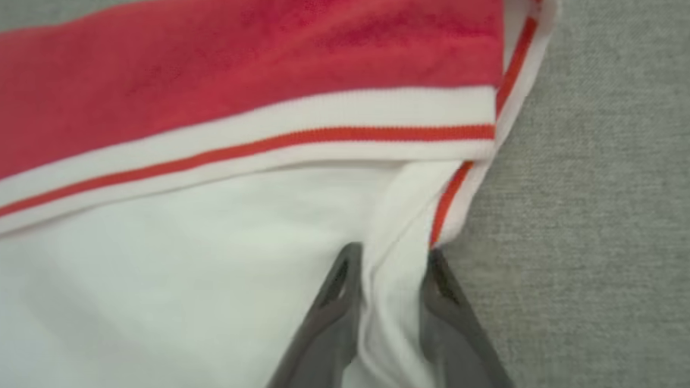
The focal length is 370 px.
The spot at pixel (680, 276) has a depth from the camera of 3 inches.
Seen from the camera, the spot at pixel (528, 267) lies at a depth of 4 inches.
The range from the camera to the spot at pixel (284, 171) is 4 inches.
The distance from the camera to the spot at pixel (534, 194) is 4 inches.
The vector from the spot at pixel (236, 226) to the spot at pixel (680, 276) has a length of 5 inches.
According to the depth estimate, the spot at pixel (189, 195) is 4 inches from the camera.
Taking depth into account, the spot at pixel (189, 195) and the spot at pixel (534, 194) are 4 inches apart.
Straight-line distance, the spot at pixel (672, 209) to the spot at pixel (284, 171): 4 inches.
